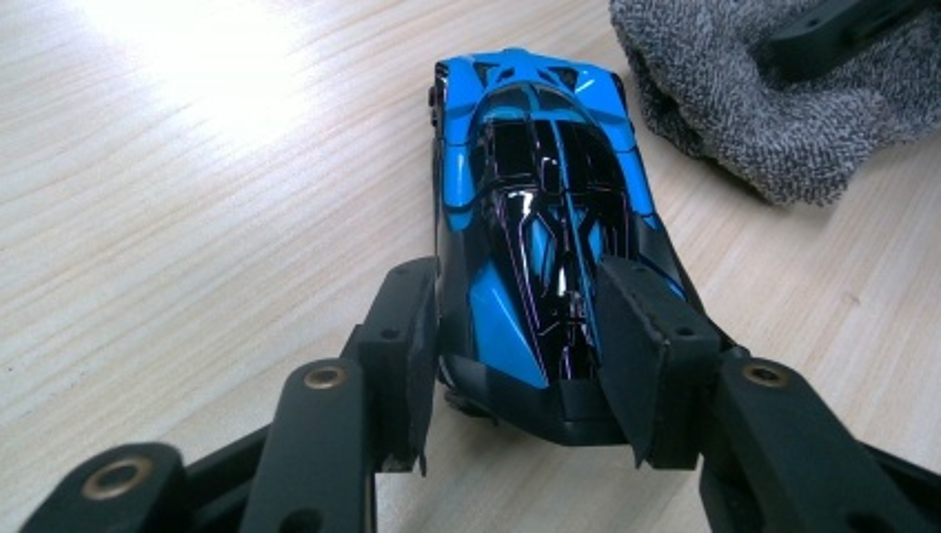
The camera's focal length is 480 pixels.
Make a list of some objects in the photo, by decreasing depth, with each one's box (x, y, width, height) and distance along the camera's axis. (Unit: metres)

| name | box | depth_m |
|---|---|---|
| gray cloth | [610, 0, 331, 204] | 0.162 |
| black plastic object | [630, 213, 76, 102] | 0.126 |
| black plastic object | [442, 353, 184, 93] | 0.104 |
| black plastic object | [597, 258, 127, 211] | 0.082 |

